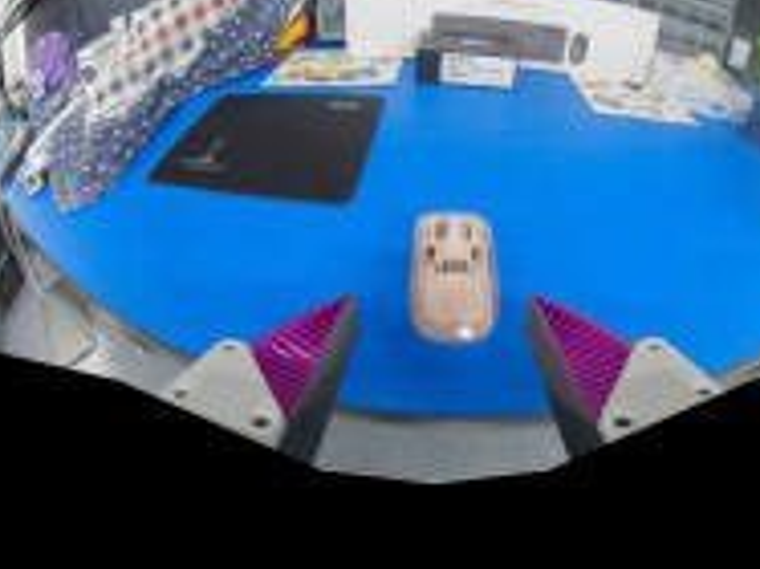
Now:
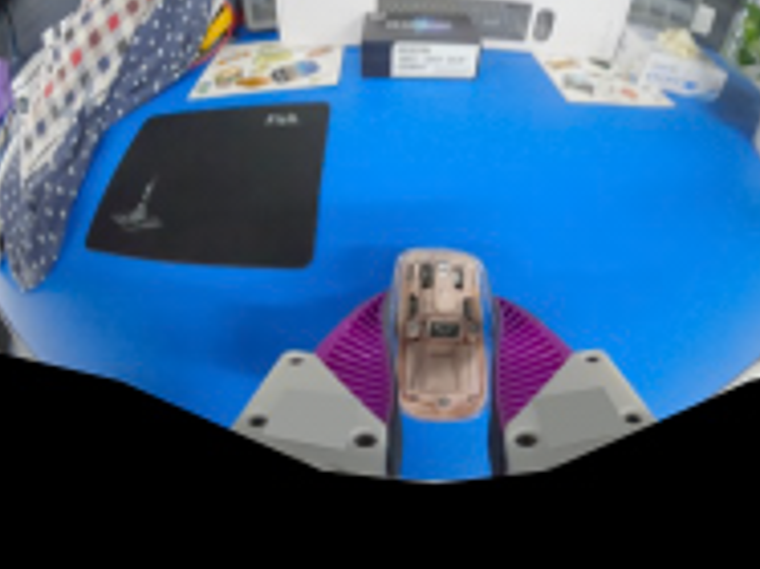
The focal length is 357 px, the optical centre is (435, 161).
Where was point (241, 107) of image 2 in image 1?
[308, 94]
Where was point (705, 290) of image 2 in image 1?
[709, 271]
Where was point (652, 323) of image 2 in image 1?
[650, 288]
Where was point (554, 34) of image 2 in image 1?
[588, 57]
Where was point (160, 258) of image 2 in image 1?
[219, 190]
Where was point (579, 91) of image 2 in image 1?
[607, 106]
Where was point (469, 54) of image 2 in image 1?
[507, 67]
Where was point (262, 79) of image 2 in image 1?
[329, 76]
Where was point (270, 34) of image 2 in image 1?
[339, 45]
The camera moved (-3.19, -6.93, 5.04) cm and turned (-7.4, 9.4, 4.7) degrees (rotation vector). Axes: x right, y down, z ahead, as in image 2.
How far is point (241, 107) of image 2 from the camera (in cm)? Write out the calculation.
Same point in image 1: (308, 94)
Lens distortion: too large to triangulate
Depth: about 36.9 cm
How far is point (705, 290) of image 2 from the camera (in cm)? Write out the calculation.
Same point in image 1: (709, 271)
Lens distortion: too large to triangulate
Depth: about 23.3 cm
